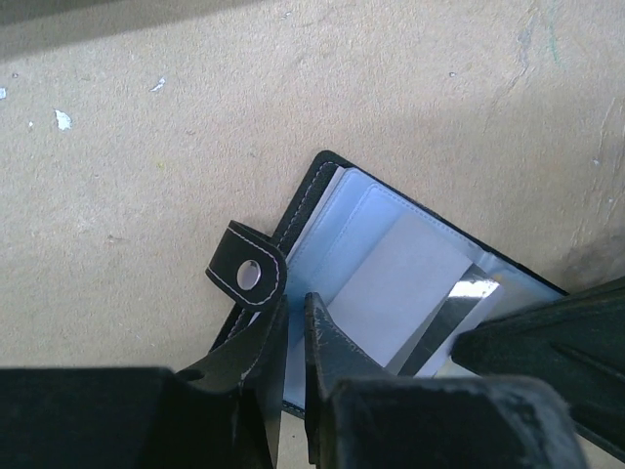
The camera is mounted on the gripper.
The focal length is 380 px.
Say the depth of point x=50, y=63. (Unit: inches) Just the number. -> 5.3
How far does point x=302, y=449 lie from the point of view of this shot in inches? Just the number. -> 6.6
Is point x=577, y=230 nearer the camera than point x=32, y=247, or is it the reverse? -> point x=32, y=247
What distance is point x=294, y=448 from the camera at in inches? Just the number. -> 6.6
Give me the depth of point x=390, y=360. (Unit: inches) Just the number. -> 6.3
